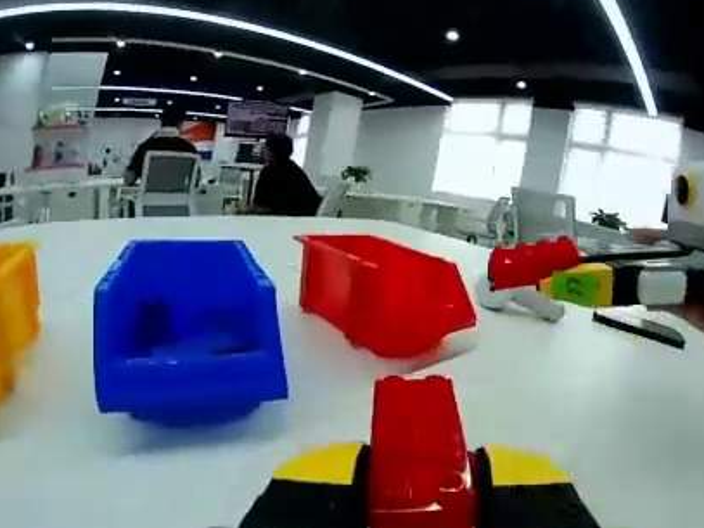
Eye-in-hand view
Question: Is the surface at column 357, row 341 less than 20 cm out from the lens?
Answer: no

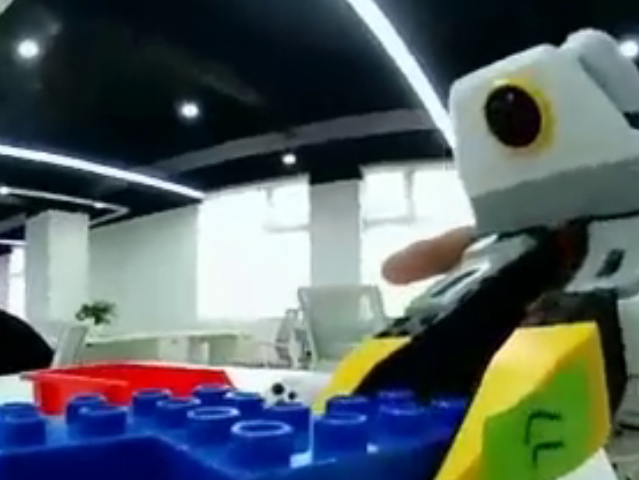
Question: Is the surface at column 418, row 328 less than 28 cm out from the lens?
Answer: yes

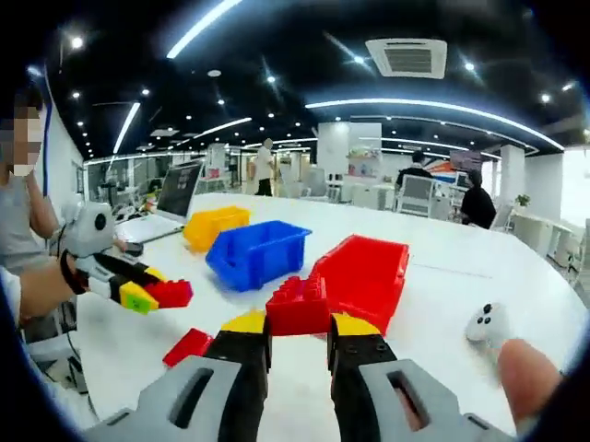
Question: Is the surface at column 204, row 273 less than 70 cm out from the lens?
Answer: yes

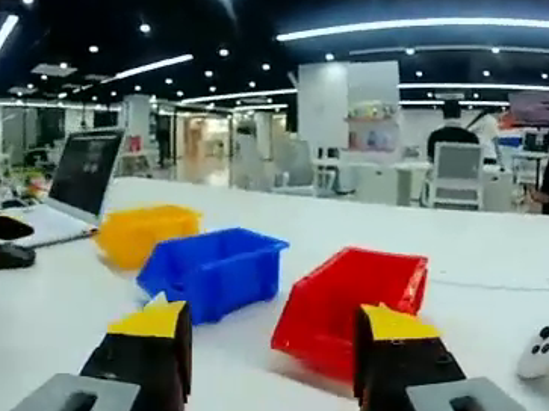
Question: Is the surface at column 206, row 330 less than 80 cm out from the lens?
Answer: yes

